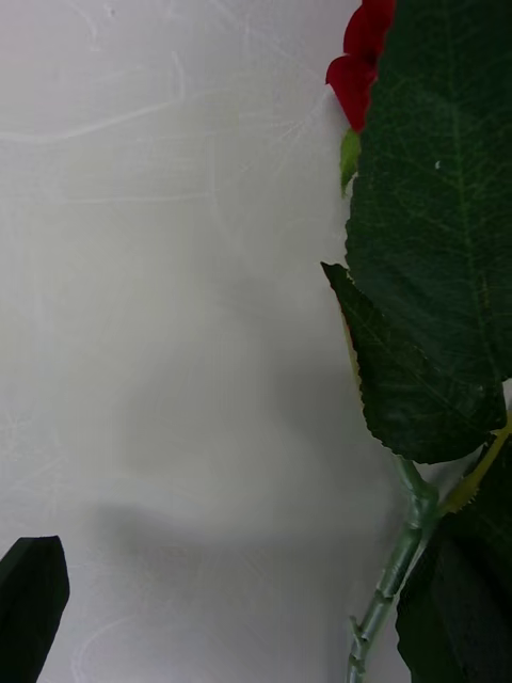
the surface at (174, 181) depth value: 10.4 centimetres.
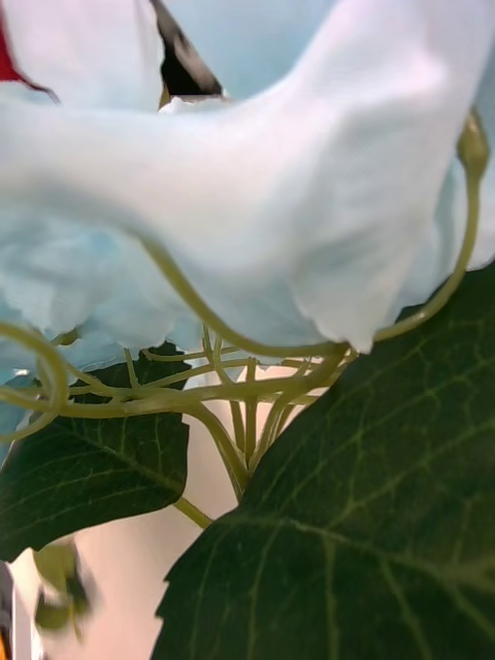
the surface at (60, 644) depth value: 40.6 centimetres.
